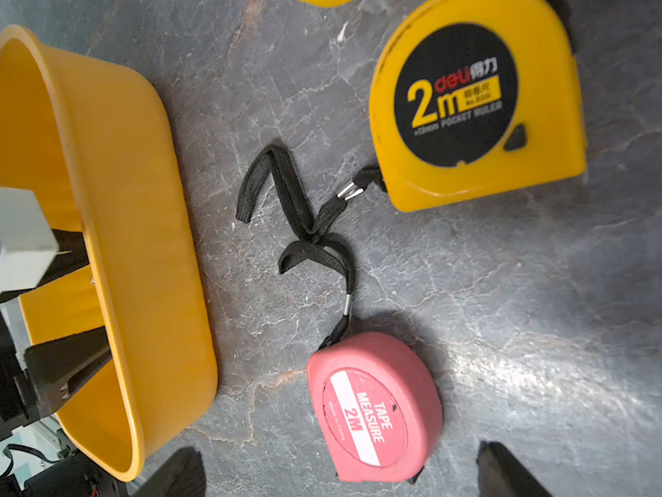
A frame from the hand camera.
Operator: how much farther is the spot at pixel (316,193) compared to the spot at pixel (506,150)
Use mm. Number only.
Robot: 75
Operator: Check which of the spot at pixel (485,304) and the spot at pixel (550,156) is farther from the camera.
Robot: spot at pixel (485,304)
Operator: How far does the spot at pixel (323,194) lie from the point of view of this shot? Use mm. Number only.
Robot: 174
